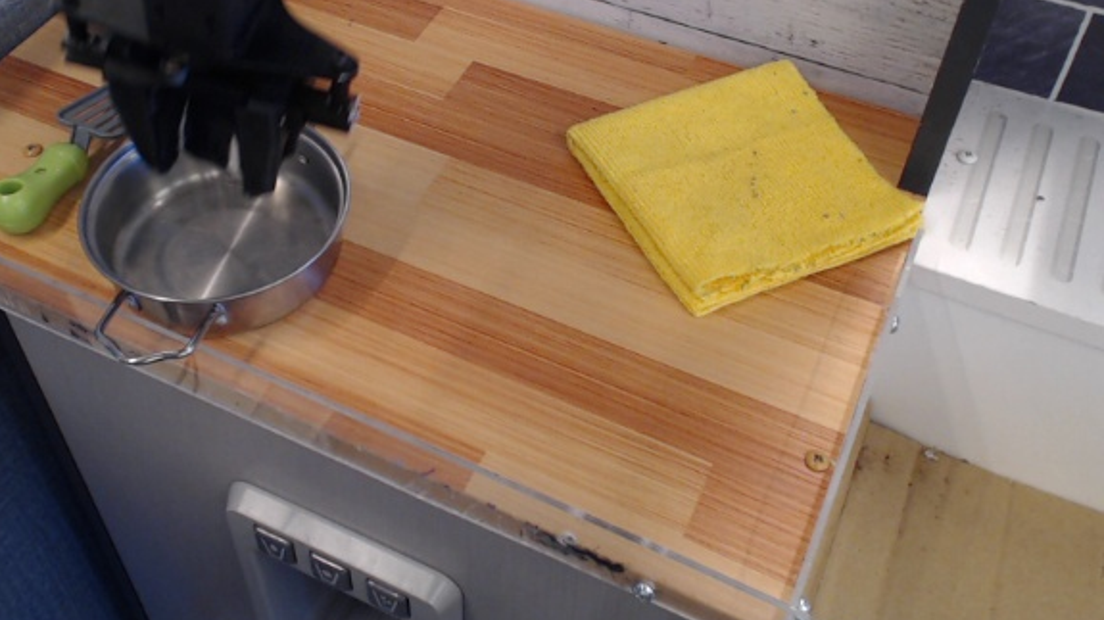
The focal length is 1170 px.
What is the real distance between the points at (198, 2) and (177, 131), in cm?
8.5
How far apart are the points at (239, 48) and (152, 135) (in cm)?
5.4
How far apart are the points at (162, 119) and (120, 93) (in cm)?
2.2
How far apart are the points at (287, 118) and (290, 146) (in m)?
0.04
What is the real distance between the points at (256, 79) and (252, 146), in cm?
2.3
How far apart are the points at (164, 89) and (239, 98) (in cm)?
3.1
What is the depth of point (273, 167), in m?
0.40
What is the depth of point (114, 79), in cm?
38.5
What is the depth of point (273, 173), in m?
0.40
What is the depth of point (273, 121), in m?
0.38
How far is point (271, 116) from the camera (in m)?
0.38
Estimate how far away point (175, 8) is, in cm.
35.7
